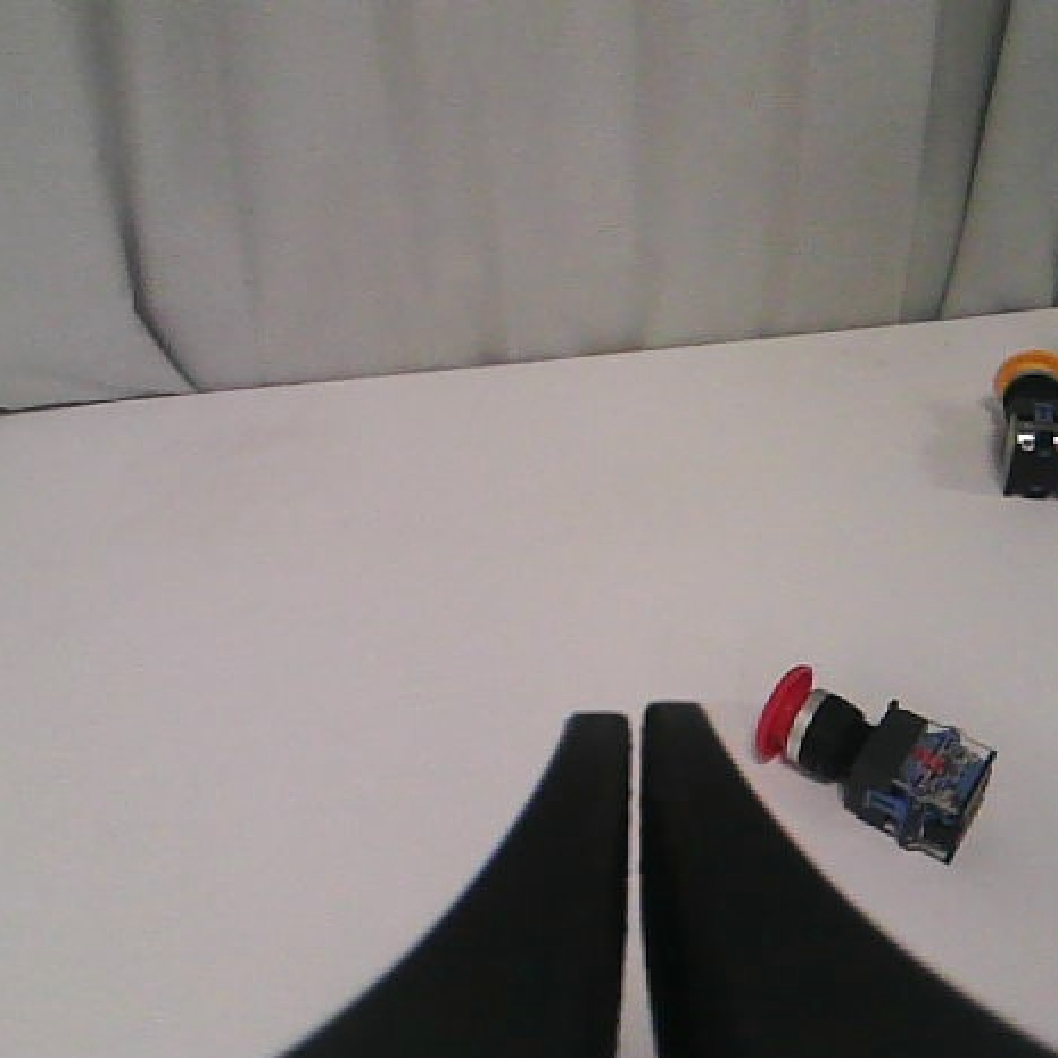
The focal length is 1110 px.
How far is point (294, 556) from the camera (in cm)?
52.5
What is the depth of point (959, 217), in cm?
65.7
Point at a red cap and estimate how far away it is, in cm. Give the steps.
Location: (786, 695)
Endpoints: (760, 758), (803, 665)
Size in the image = √((803 - 760)² + (758 - 665)²) = 102 px
Physical size ≈ 3.7 cm
Distance = focal length × physical size / size in the image = 1110 × 3.7 / 102 = 40.3 cm
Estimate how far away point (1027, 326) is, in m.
0.688
